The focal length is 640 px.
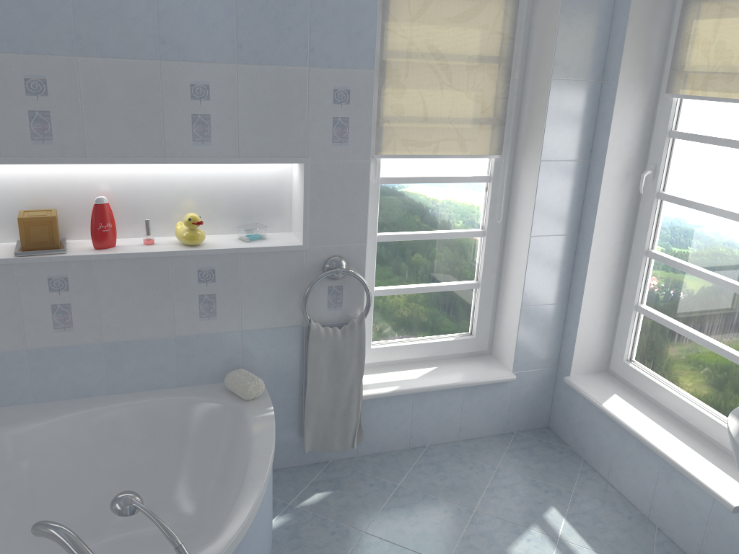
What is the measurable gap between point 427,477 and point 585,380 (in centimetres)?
88

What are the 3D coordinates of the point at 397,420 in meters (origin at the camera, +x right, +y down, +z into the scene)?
(0.13, 0.65, 2.90)

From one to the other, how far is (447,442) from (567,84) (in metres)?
1.69

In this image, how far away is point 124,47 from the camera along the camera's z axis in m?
2.08

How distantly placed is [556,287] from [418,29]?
4.24ft

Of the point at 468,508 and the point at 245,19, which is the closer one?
the point at 245,19

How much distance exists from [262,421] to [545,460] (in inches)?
54.7

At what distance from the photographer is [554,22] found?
2.56m

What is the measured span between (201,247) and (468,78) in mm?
1298

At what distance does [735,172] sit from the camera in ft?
7.71

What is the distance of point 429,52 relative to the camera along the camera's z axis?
8.48ft

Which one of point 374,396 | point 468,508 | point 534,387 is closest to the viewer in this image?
point 468,508

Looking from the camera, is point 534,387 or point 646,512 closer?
point 646,512

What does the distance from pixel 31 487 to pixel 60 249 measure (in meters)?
0.82

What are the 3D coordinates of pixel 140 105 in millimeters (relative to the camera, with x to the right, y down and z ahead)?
(-769, -576, 2149)

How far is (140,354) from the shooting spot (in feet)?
7.94

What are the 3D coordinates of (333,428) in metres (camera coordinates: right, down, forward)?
(-0.15, 0.64, 2.72)

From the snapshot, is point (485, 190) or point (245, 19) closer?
point (245, 19)

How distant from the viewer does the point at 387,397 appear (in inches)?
112

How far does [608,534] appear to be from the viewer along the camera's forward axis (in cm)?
249

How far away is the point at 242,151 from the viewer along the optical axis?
2305 millimetres

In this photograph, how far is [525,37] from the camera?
2.74 m

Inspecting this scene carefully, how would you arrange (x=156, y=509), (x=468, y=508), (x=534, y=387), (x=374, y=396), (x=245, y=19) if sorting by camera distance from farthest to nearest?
(x=534, y=387) → (x=374, y=396) → (x=468, y=508) → (x=156, y=509) → (x=245, y=19)
